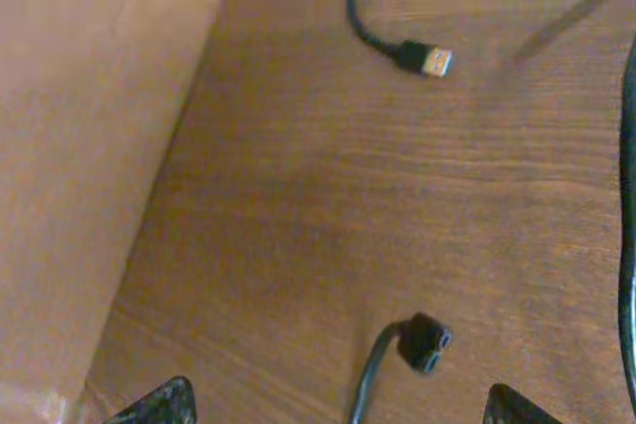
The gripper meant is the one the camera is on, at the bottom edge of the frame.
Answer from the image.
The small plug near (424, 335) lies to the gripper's right.
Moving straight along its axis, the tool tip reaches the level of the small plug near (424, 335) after 9.5 centimetres.
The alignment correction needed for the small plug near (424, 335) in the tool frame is 3.6 centimetres to the right and 5.4 centimetres down.
